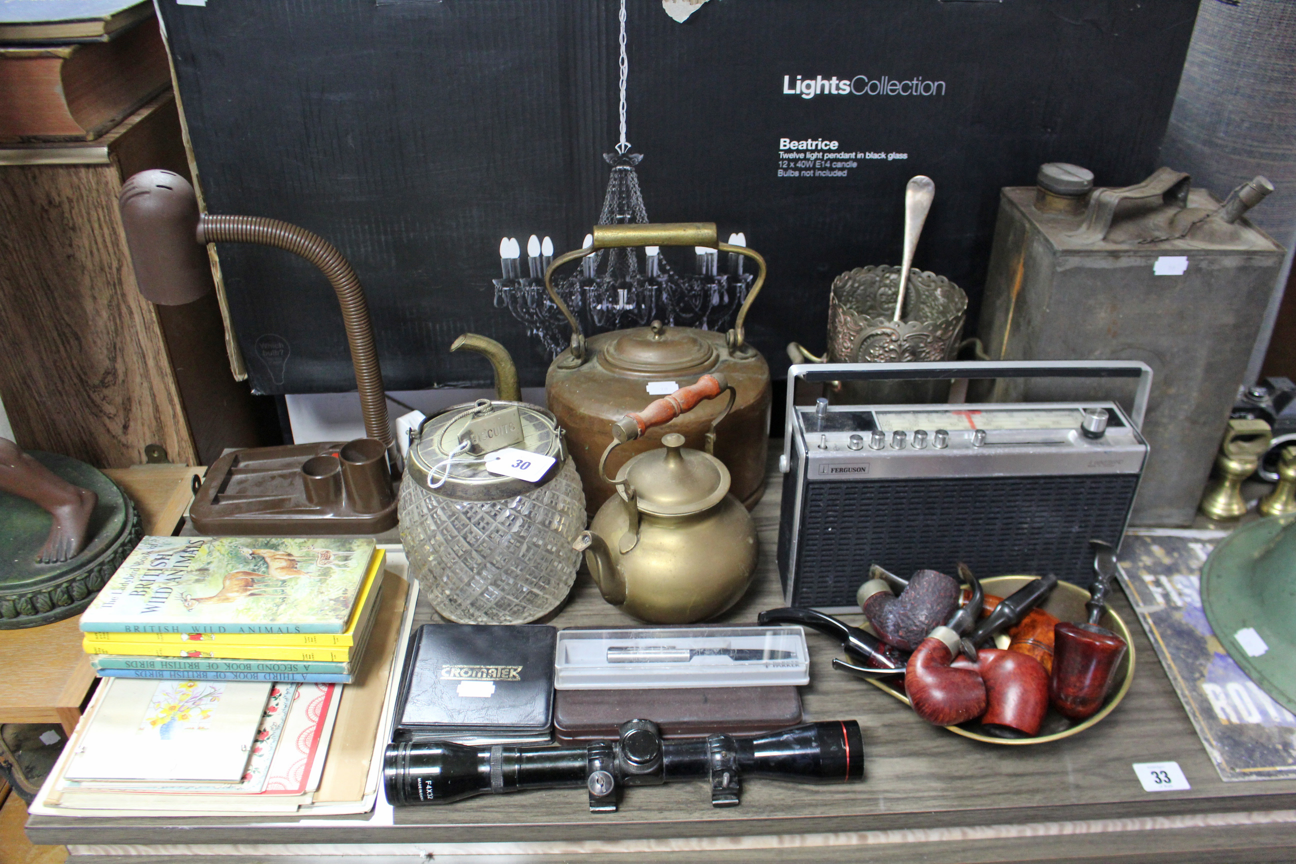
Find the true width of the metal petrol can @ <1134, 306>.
23.7 cm
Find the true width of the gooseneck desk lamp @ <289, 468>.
20.0 cm
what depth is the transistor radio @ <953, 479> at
76.4 cm
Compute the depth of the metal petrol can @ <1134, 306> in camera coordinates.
80.5 cm
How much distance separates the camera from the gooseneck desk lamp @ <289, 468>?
91.0 cm
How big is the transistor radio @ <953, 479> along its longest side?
25.5 cm
